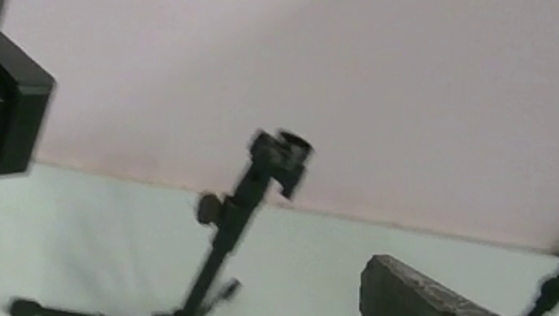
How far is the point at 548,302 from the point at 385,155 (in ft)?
0.992

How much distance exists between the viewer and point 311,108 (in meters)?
0.769

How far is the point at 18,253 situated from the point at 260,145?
0.229 m

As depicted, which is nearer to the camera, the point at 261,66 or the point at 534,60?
the point at 261,66

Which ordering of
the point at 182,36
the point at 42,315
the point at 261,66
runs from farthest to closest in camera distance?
the point at 261,66, the point at 182,36, the point at 42,315

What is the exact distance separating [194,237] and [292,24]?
231 mm

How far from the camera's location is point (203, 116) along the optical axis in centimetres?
72.5

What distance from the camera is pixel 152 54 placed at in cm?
66.3

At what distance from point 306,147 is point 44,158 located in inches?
12.78

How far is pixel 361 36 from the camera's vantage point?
0.739 meters

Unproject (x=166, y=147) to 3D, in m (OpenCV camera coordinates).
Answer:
(-0.121, -0.011, 0.730)

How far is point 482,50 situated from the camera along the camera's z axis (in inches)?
31.80

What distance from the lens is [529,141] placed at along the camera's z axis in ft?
3.006

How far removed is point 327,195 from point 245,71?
0.697 ft

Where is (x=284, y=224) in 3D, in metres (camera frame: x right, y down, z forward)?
(0.002, 0.074, 0.770)

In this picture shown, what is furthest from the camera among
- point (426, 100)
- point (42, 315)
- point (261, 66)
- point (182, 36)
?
point (426, 100)

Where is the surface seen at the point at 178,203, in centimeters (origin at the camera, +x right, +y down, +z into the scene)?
(-10.6, 4.8, 71.0)

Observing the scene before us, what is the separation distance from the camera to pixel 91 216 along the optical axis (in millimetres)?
626

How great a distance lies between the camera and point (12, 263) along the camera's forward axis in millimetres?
527

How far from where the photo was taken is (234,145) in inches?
29.89

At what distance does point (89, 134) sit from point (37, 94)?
555 mm

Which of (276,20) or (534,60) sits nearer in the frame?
(276,20)
